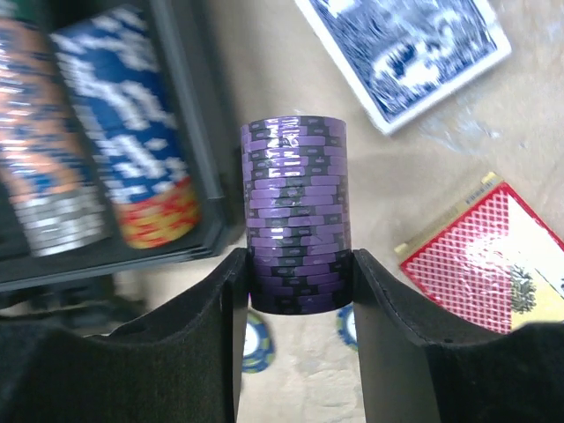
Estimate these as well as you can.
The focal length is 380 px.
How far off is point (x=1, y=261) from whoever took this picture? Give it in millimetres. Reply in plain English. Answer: The z-distance from the camera to point (x=1, y=261) is 230 millimetres.
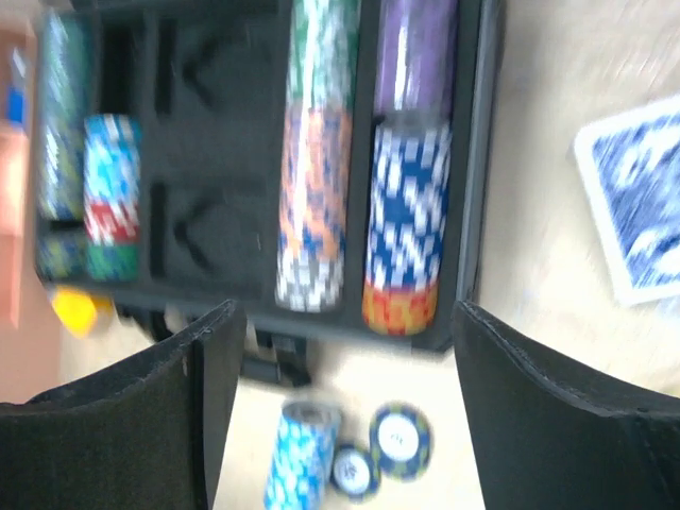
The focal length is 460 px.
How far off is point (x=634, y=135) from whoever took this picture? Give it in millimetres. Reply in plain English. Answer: The z-distance from the camera to point (x=634, y=135) is 223 millimetres.
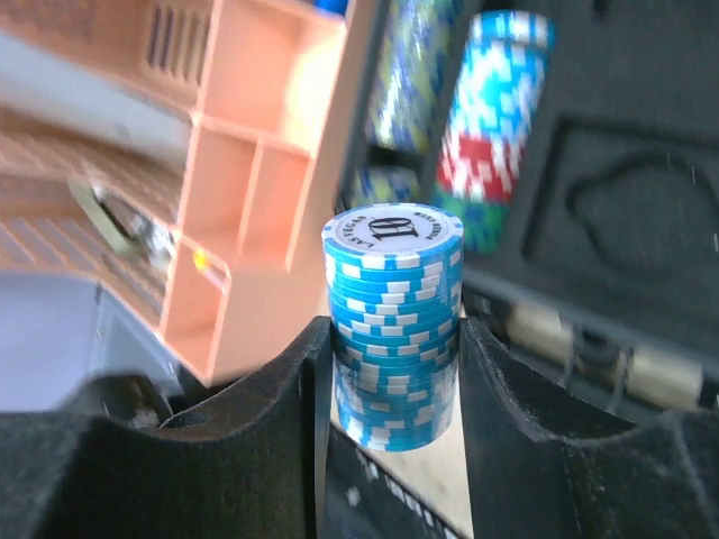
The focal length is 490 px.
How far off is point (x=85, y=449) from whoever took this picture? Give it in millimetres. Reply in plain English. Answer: The z-distance from the camera to point (x=85, y=449) is 35 millimetres.
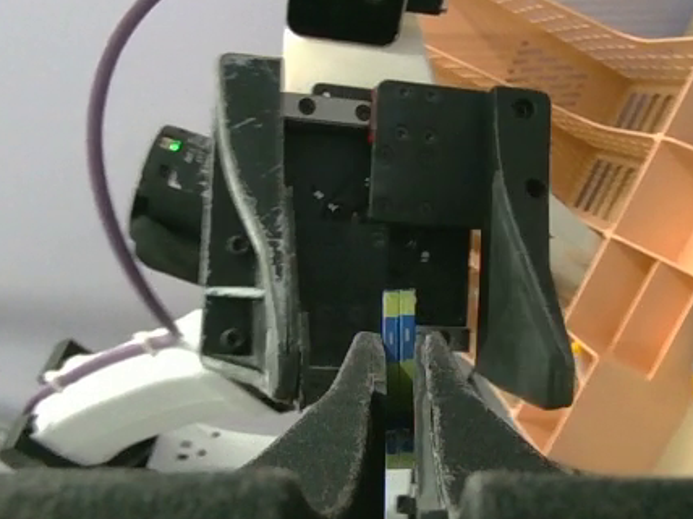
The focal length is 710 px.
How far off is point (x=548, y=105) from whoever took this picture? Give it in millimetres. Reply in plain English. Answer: The z-distance from the camera to point (x=548, y=105) is 238 millimetres.
